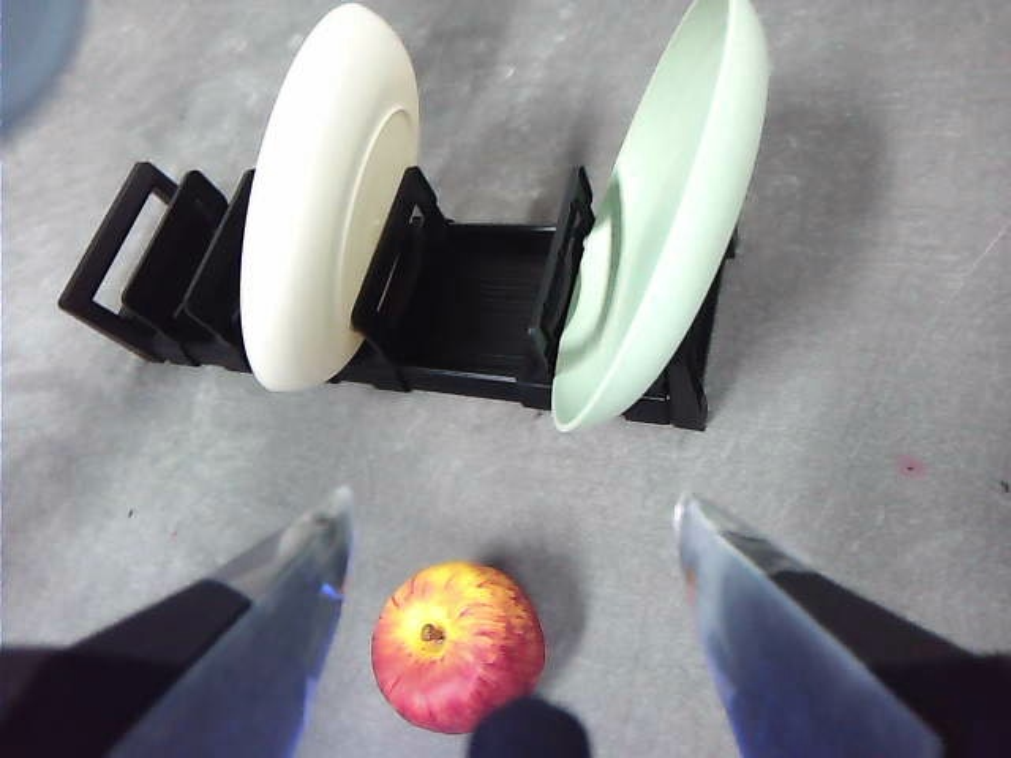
(1) how wide the apple is? Report lengths in cm.
Solution: 7.2 cm
